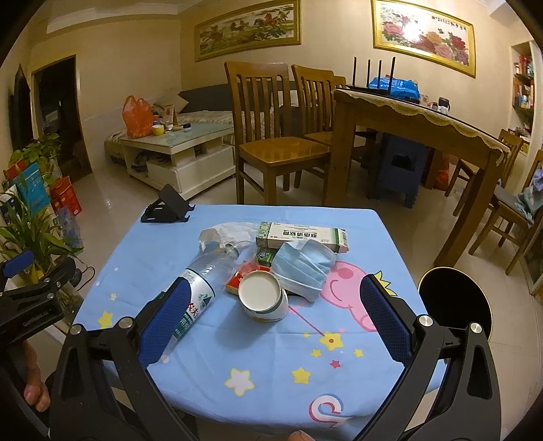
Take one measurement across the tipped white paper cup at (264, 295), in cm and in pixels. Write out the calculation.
Actual span ≈ 5.3 cm
Opposite edges: (244, 310), (280, 285)
Span in pixels = √((280 − 244)² + (310 − 285)²) = 44 px
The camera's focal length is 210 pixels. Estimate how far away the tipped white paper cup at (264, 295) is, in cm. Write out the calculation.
Depth = focal length × actual span / span in pixels = 210 × 5.3 / 44 = 25.3 cm
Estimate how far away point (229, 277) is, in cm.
32.9
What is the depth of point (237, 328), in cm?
27.2
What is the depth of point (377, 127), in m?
0.698
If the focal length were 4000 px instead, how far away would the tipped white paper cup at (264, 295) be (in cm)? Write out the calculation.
Depth = focal length × actual span / span in pixels = 4000 × 5.3 / 44 = 481.8 cm
